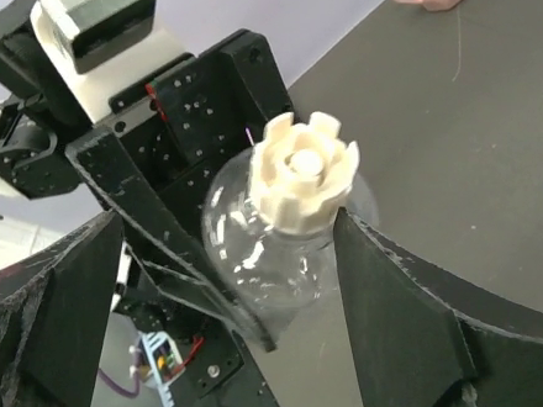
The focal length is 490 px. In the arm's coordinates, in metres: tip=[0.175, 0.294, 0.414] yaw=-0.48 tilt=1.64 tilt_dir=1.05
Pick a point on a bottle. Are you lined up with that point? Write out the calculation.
Bottle: at (274, 200)
Spot straight below the gripper: (294, 286)
Gap right in the image ~ 0.014 m (as if seen from straight overhead; perspective puts the point's pixel left of the landing spot)
Gap up in the image ~ 0.005 m
Image right, in the arm's axes = (cos(yaw), sin(yaw)) = (cos(-0.48), sin(-0.48)) = (0.887, -0.462)
Image up, in the arm's axes = (-sin(yaw), cos(yaw)) = (0.462, 0.887)
Move = gap right * image right + gap up * image up = 0.014 * (0.887, -0.462) + 0.005 * (0.462, 0.887) = (0.015, -0.002) m
Target = tip + move = (0.175, 0.294) + (0.015, -0.002) = (0.190, 0.292) m
Distance to move = sqrt(0.015**2 + (-0.002)**2) = 0.015 m
Lined up (within 0.02 m)? 0.015 < 0.02, so yes
